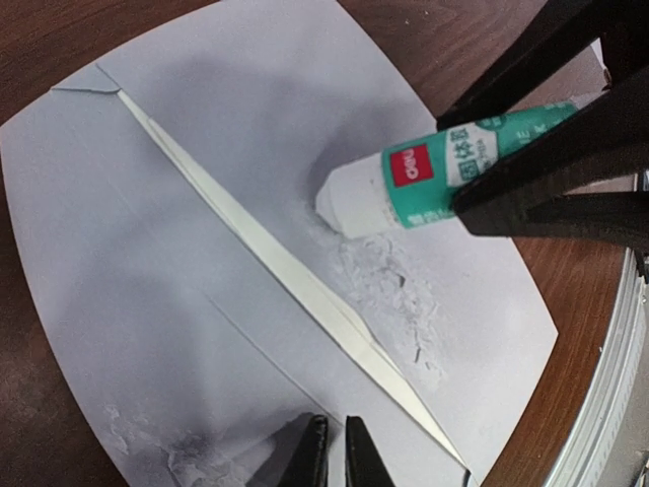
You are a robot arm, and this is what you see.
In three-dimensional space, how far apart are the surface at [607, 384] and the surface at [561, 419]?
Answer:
10.4 centimetres
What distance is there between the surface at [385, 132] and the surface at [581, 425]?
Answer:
25.2 centimetres
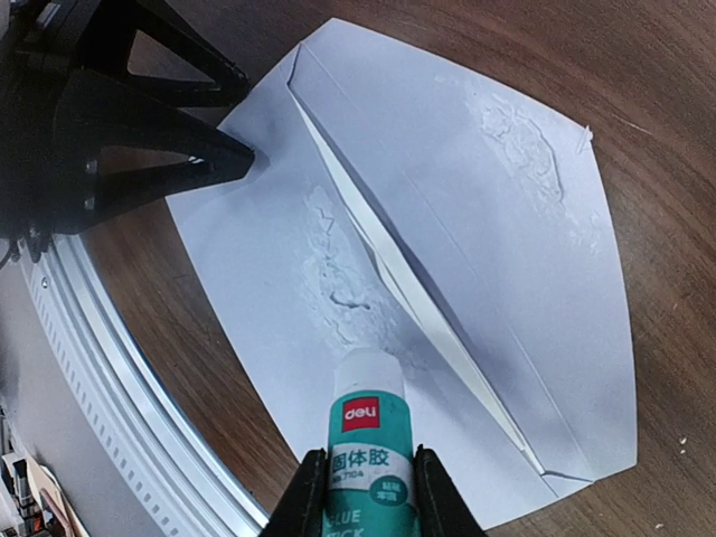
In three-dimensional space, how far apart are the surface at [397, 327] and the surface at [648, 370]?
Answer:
9.7 centimetres
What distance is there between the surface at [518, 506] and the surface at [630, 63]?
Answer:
17.7 centimetres
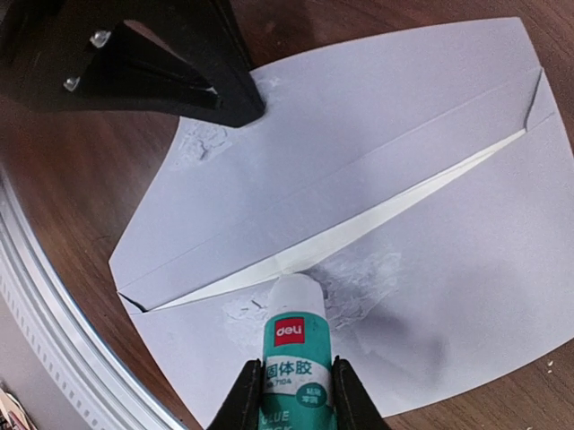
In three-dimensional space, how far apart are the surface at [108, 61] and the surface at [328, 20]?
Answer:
8.5 centimetres
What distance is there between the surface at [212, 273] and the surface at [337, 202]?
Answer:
6.4 centimetres
